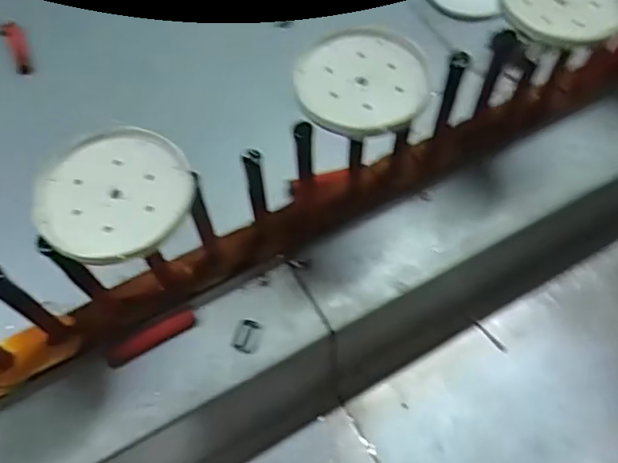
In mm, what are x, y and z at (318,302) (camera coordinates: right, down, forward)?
(9, 72, 566)

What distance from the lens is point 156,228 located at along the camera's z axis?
15.65 inches

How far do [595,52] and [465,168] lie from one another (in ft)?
0.63

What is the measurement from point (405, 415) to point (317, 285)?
0.23m

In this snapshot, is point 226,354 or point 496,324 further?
point 496,324

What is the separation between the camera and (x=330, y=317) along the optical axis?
0.56 metres

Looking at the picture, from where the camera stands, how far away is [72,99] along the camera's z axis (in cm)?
88.4

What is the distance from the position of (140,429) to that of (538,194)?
1.550ft

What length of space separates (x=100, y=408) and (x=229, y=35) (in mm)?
605

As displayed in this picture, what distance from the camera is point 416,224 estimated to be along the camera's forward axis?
1.953 ft

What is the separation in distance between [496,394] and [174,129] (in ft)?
2.08

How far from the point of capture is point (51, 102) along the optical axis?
0.87 meters

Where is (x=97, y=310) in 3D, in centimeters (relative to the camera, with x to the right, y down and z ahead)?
(-19.9, 7.5, 52.9)

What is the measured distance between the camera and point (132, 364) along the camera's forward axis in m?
0.53

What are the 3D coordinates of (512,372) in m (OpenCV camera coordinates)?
(0.257, 0.179, 0.709)

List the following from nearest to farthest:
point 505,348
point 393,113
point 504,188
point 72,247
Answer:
point 72,247 < point 393,113 < point 504,188 < point 505,348

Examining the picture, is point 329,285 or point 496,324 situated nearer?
point 329,285

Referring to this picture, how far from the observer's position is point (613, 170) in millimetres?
614

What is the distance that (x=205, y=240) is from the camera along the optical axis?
524mm

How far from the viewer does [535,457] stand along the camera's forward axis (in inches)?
26.23

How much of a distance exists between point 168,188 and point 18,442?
28.8 cm

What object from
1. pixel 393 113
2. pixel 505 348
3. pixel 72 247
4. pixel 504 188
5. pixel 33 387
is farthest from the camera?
pixel 505 348

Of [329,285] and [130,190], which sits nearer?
[130,190]
